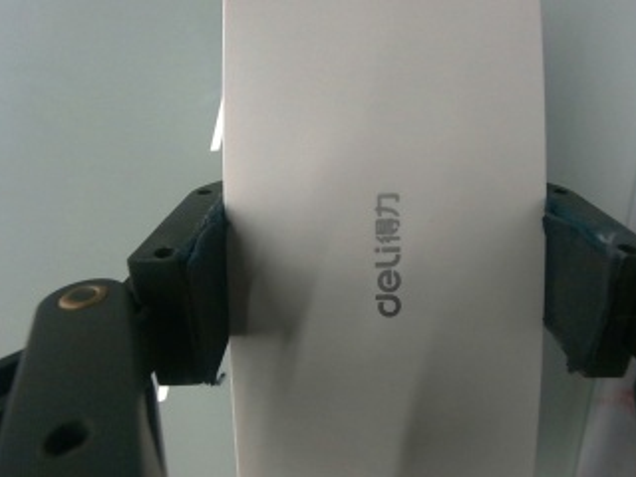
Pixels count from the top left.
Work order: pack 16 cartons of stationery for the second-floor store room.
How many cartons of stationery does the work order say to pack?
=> 16 cartons
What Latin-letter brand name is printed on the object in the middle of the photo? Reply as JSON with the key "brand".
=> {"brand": "deli"}
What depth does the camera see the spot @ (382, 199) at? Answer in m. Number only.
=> 0.084
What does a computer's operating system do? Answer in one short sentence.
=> It manages the computer's hardware and lets other programs run.
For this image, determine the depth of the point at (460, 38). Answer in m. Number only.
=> 0.079
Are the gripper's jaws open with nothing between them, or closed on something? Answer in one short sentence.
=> The jaws are closed on a pale, flat-faced object.
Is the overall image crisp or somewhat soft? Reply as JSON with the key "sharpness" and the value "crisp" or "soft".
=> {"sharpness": "soft"}
